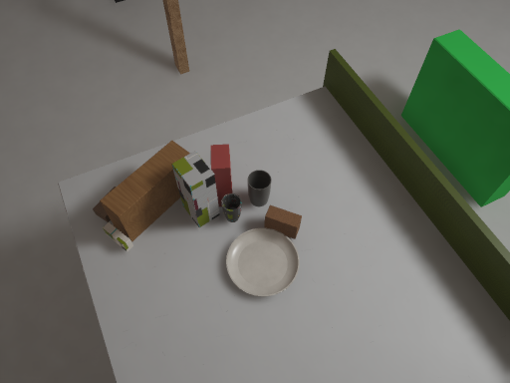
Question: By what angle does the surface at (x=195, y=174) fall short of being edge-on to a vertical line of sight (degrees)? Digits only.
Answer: 90

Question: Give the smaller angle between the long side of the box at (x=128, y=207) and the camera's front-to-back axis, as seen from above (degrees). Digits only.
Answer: 39

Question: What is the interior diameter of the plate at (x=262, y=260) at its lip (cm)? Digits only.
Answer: 17.2

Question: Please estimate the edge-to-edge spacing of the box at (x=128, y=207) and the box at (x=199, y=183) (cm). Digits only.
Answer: 2.4

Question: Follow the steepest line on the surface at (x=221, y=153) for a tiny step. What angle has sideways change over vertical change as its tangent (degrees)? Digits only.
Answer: 90

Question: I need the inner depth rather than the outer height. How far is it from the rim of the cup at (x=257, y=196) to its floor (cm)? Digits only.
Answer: 8.8

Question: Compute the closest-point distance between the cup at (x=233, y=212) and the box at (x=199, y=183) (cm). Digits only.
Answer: 0.9

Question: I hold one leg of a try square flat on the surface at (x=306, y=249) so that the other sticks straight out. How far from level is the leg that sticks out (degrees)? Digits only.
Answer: 90

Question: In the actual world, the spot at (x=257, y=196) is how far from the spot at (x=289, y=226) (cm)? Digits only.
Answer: 11.5

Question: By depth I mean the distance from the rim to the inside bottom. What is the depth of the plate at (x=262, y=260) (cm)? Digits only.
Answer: 1.7

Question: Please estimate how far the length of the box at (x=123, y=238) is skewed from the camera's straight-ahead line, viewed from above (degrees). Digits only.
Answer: 52

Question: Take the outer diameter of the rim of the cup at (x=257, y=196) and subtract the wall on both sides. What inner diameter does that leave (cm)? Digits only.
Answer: 5.7

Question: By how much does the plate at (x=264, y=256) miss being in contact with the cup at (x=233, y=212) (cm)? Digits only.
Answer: 4.2

